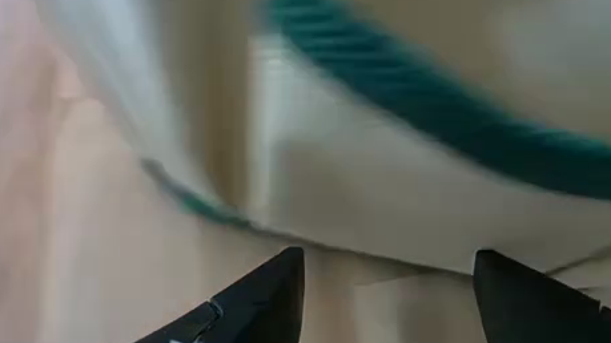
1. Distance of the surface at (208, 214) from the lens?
14.7 cm.
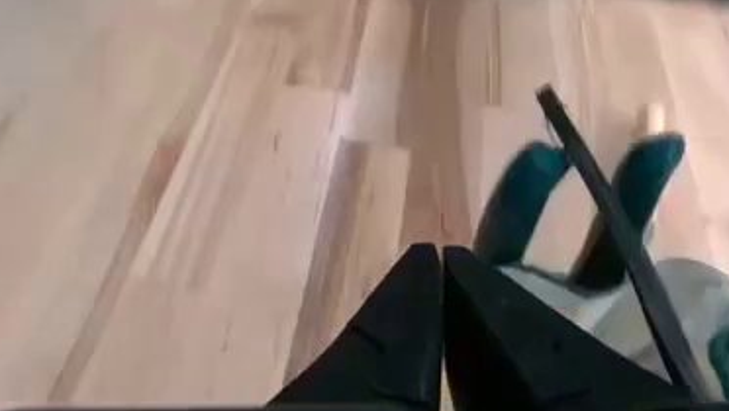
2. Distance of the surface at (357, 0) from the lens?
47.2 cm.
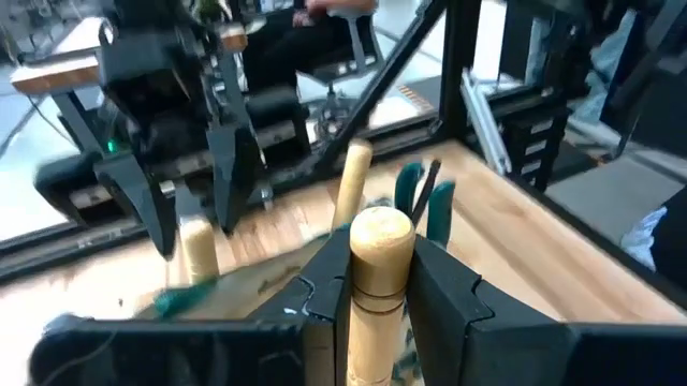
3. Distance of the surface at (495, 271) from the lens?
36.1 cm.
